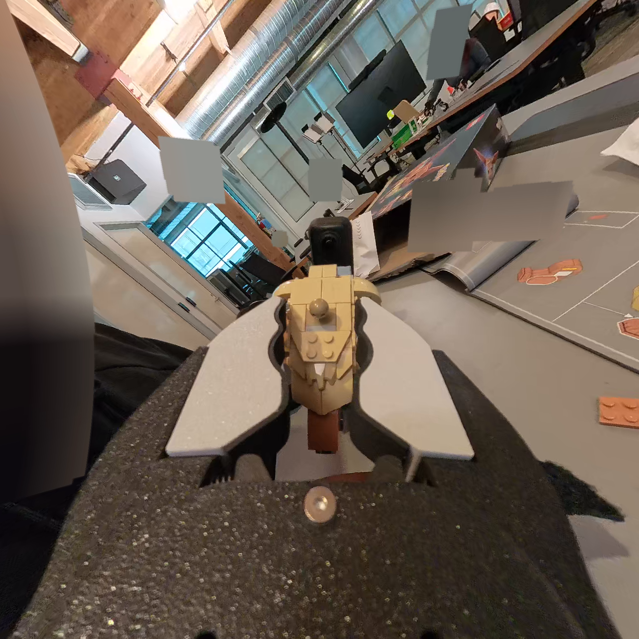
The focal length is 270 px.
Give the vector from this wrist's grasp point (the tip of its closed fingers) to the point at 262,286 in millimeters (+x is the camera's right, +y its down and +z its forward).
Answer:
(-768, -443, 3486)

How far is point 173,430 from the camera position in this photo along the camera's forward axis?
66mm

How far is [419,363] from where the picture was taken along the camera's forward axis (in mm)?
88

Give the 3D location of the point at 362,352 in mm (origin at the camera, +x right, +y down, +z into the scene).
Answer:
(16, 12, 101)

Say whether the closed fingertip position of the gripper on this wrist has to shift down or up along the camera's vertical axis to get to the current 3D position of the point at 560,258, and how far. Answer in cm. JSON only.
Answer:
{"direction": "up", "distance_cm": 4.5}

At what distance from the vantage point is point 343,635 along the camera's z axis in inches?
1.44

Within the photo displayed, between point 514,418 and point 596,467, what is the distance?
45mm

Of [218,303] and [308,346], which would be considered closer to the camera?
[308,346]

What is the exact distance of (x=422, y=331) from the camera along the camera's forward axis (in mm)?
312

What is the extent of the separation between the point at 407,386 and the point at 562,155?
0.479 metres

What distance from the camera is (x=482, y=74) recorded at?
250.6 centimetres

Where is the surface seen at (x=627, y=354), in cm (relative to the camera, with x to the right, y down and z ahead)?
(18.3, 2.1, 15.9)

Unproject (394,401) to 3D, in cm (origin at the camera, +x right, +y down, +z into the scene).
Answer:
(2.1, 2.3, 7.5)

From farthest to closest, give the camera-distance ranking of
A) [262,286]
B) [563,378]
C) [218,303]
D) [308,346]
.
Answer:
[218,303], [262,286], [563,378], [308,346]

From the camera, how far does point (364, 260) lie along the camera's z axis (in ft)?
1.706

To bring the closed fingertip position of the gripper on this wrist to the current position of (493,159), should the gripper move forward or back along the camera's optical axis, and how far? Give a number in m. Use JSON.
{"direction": "forward", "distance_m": 0.314}

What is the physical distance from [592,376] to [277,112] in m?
3.841

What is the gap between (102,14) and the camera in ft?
7.433

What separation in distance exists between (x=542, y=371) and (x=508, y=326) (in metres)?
0.055

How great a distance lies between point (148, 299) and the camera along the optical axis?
3016mm

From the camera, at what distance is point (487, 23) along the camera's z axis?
3179mm

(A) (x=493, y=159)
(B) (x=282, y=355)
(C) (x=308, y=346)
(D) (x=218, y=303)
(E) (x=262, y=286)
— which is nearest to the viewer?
(B) (x=282, y=355)

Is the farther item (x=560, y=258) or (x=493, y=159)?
(x=493, y=159)

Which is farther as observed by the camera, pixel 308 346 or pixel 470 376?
pixel 470 376

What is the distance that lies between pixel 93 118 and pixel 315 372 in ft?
13.038

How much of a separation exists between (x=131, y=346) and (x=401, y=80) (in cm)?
662.1

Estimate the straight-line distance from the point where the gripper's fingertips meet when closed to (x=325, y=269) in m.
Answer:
0.018
